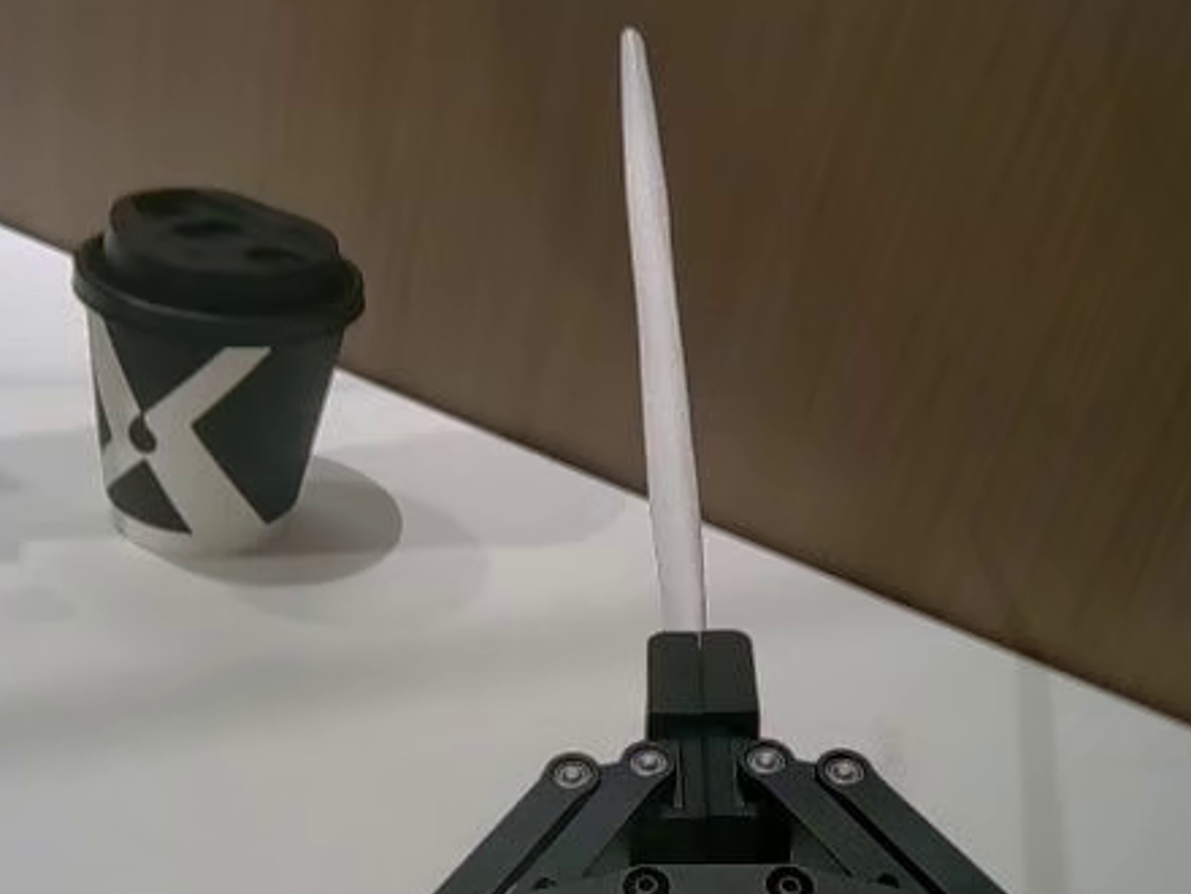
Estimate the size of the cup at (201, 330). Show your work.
Actual size ≈ 12.2 cm
Edge pixels: (131, 536), (247, 198)
Apparent size = √((247 − 131)² + (536 − 198)²) = 357 px
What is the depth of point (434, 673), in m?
0.34
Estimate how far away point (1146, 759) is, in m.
0.40
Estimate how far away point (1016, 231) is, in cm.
38.8
